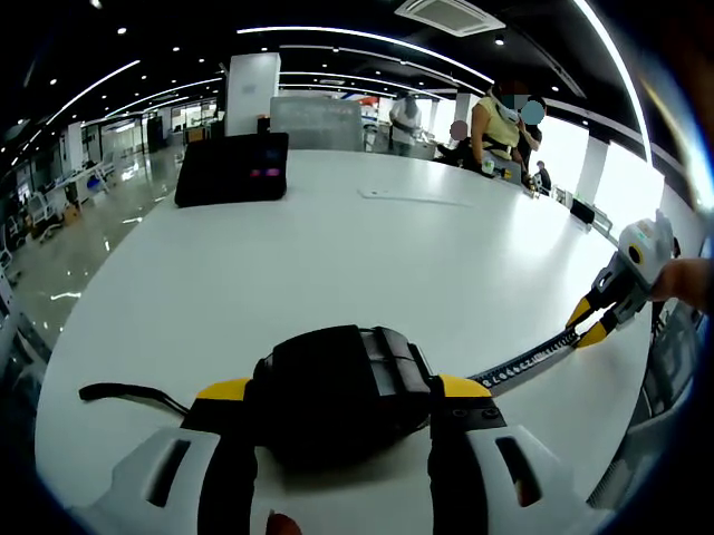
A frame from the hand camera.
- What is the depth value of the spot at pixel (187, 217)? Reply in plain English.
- That's 33.7cm.
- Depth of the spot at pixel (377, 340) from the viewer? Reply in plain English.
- About 8.7cm.
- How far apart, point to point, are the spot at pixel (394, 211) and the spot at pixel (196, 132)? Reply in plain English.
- They're about 593.0cm apart.
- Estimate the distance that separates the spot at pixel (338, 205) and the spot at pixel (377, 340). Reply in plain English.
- Around 36.4cm.
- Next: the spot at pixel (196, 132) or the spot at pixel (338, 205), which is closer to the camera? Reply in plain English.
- That would be the spot at pixel (338, 205).
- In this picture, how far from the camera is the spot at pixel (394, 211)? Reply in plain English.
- I'd say 43.0cm.
